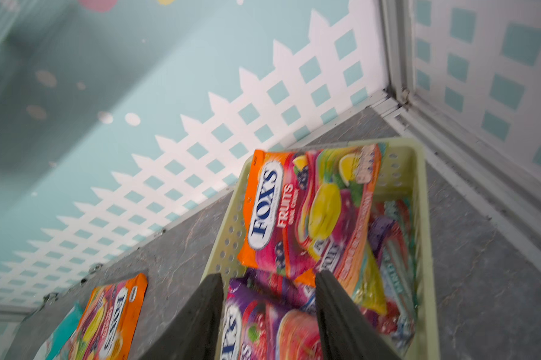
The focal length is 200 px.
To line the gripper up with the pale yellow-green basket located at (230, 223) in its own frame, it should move 5.2 cm to the left and 8.8 cm down.
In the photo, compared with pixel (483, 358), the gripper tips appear higher.
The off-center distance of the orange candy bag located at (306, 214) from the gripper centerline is 3.8 cm to the right.
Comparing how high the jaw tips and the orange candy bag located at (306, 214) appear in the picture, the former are lower.
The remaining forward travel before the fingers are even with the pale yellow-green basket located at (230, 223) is 15.1 cm.
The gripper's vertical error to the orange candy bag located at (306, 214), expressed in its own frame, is 3.9 cm down.
